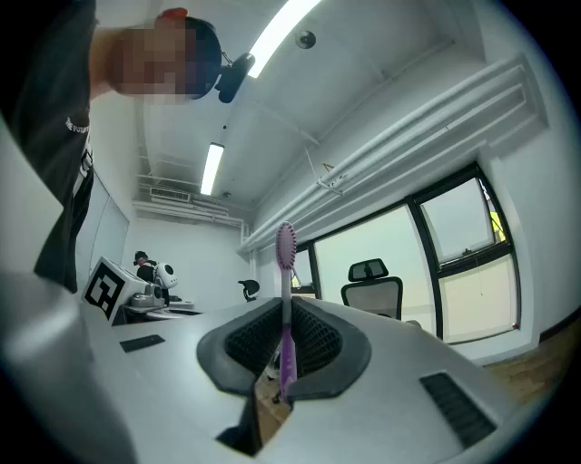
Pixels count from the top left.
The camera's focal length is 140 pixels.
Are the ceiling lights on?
Yes, the ceiling lights are on.
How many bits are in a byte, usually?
Eight bits
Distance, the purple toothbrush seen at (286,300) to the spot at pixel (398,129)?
The real-world distance between the purple toothbrush seen at (286,300) and the spot at pixel (398,129) is approximately 1.3 m.
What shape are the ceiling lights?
They are long, narrow rectangles.
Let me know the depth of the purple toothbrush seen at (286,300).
As far as I can tell, the purple toothbrush seen at (286,300) is 0.1 m from the camera.
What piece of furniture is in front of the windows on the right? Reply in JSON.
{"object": "office chair"}
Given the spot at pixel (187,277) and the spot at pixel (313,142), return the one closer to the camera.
Between the spot at pixel (187,277) and the spot at pixel (313,142), the one closer to the camera is the spot at pixel (313,142).
